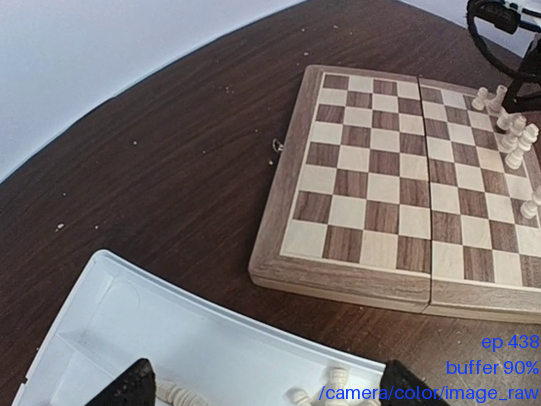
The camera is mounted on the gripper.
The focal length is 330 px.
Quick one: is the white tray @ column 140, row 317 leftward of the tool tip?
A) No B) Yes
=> B)
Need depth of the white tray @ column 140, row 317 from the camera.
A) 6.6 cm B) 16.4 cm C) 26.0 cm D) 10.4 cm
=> C)
